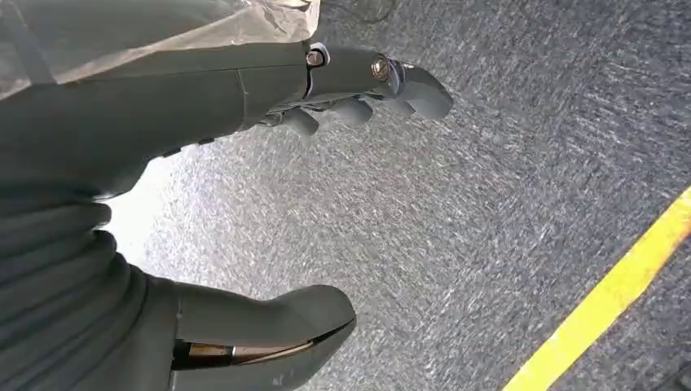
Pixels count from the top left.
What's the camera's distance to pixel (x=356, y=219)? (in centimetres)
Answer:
About 77.4 cm.
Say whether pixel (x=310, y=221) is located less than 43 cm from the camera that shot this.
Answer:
Nope.
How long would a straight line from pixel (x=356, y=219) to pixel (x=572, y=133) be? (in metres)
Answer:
About 0.434 m.
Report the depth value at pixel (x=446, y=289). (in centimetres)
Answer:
About 63.5 cm.
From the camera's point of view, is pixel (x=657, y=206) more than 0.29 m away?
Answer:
Yep.
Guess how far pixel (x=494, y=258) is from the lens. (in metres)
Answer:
About 0.587 m.
